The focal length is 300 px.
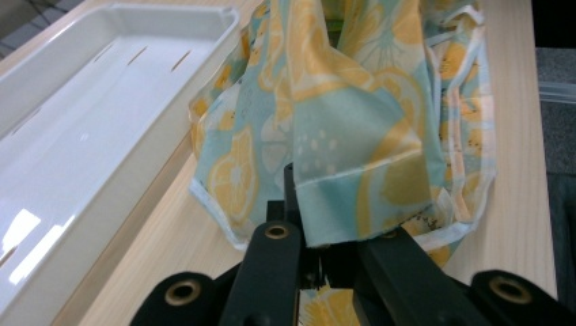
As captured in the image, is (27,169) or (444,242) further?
(27,169)

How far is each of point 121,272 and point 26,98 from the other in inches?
9.25

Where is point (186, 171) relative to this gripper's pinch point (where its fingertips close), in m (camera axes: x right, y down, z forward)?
(-0.085, -0.001, 0.106)

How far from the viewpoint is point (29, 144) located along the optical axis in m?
0.26

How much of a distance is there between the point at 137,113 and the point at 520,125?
30.7 centimetres

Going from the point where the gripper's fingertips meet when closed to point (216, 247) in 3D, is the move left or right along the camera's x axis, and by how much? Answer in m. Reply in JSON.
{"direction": "left", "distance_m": 0.054}

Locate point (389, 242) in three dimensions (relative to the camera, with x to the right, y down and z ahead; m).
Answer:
(0.024, 0.019, 0.071)

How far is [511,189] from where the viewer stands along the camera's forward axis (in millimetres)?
177

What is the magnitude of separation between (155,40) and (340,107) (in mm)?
346

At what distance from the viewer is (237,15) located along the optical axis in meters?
0.28

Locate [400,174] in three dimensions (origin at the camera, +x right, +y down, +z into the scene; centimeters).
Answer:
(2.6, 0.3, 6.9)

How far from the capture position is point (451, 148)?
0.19 meters

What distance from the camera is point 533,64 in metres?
0.24

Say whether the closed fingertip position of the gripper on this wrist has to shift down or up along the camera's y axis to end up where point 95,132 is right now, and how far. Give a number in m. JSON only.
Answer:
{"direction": "up", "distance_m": 0.035}

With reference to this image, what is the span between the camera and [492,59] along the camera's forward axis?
246 millimetres

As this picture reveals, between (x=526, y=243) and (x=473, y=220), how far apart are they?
27mm

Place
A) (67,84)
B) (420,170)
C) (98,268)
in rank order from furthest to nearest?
(67,84)
(98,268)
(420,170)

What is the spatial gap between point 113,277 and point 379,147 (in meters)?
0.18

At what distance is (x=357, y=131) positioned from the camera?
0.234ft

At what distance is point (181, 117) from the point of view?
8.83 inches

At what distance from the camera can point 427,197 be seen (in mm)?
71

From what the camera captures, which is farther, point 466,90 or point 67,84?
point 67,84

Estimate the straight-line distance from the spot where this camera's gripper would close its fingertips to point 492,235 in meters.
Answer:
0.12

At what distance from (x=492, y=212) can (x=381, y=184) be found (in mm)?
142

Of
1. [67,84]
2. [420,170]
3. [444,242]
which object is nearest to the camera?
[420,170]

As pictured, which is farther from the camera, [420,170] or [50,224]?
[50,224]

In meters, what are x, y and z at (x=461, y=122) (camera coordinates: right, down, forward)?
(0.118, -0.028, 0.200)
